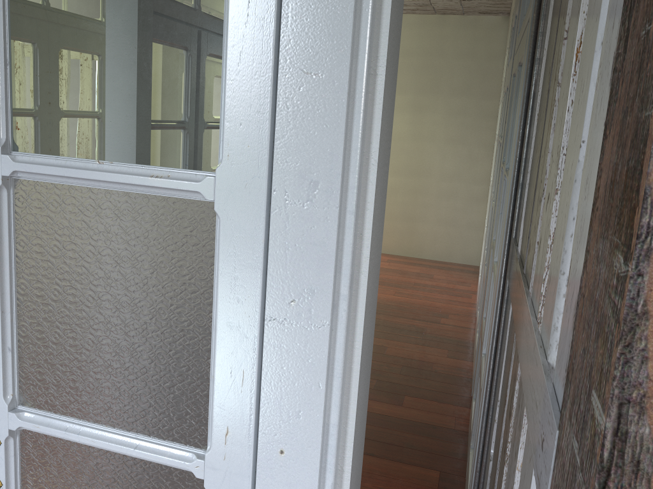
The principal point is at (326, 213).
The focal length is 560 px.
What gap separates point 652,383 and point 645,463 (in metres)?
0.06

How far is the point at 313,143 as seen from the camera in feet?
2.37

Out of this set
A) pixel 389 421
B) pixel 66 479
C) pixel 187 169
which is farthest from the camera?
pixel 389 421

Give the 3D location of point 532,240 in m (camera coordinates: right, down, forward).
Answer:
(0.43, 0.06, 1.17)

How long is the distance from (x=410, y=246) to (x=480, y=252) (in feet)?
2.84

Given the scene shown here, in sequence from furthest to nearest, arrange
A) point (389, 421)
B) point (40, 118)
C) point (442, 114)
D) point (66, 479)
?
point (442, 114) → point (389, 421) → point (66, 479) → point (40, 118)

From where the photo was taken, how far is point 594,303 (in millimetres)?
502

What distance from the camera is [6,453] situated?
0.96 metres

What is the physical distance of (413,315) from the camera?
5057mm

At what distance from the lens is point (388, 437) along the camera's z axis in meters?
3.09

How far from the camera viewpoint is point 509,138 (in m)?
2.41

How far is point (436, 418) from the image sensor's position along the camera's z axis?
131 inches

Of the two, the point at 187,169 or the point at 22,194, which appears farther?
the point at 22,194

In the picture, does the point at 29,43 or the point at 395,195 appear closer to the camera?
the point at 29,43

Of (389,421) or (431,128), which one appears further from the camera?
(431,128)

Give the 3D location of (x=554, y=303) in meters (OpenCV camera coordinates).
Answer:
(0.32, 0.13, 0.78)

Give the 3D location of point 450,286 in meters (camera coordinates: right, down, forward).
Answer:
(1.33, 0.79, 6.03)

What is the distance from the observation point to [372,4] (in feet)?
2.27

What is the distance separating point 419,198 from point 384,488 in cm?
476

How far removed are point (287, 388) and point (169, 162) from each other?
1.19ft

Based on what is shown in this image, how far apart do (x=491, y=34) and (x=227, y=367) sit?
655 centimetres

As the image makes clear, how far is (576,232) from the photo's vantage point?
2.21 ft

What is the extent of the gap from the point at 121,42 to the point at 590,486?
77 centimetres
